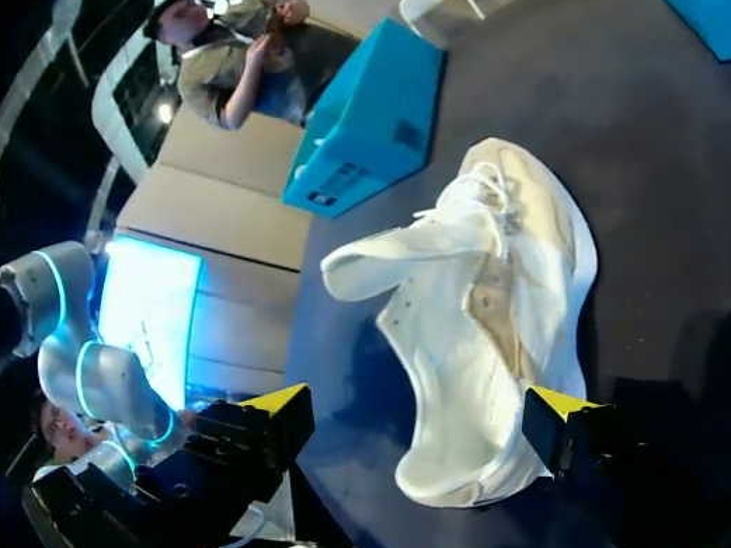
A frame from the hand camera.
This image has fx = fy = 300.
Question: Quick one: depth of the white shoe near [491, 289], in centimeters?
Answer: 13.2 centimeters

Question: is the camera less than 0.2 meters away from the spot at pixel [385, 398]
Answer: no

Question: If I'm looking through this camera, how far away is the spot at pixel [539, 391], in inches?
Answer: 3.5 inches

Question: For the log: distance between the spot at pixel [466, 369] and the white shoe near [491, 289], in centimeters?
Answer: 7.3 centimeters

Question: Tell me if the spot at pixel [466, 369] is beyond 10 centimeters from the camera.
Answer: yes

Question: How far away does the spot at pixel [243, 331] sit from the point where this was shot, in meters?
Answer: 1.872 meters

